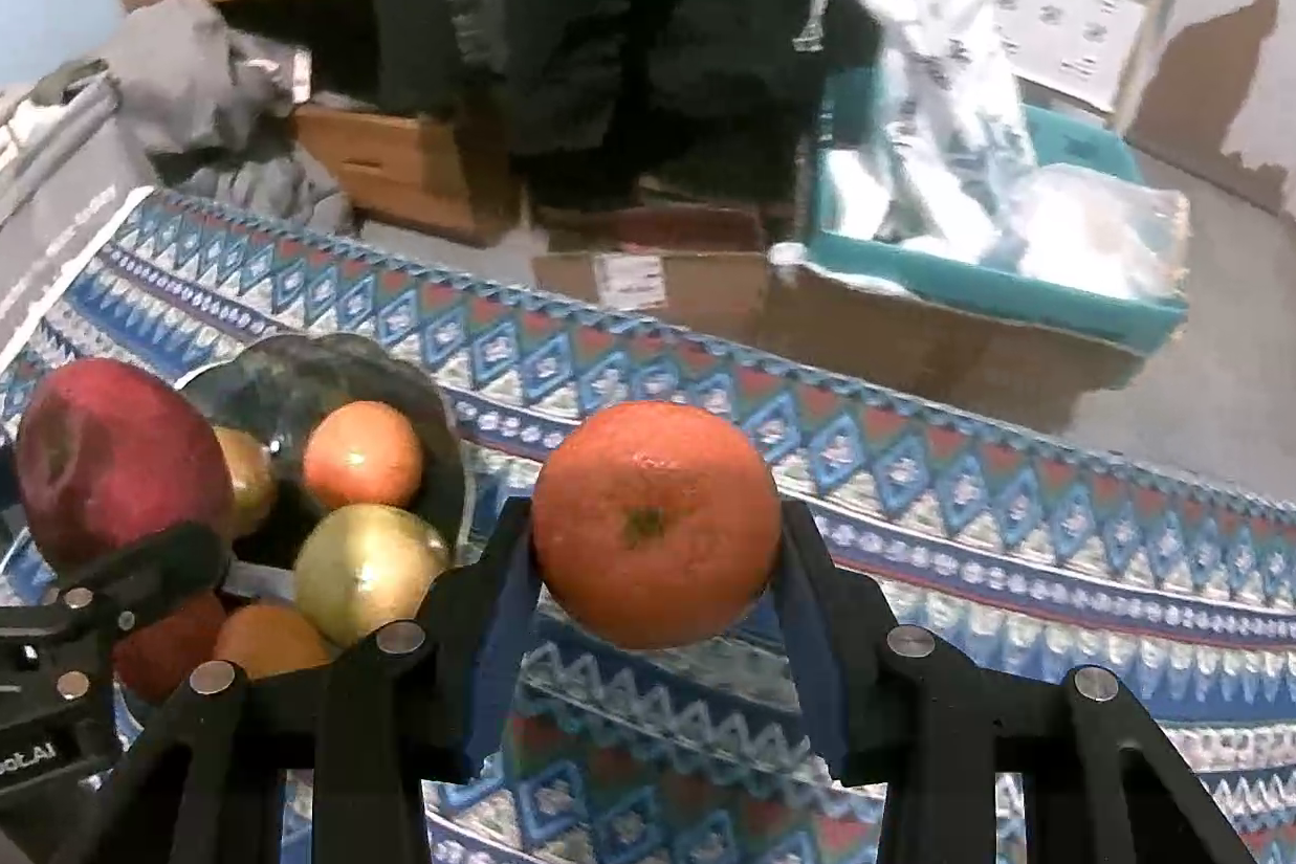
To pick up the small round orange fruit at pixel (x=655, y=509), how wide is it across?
0.038 metres
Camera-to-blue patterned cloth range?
0.208 metres
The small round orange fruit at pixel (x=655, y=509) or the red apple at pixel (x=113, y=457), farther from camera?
the red apple
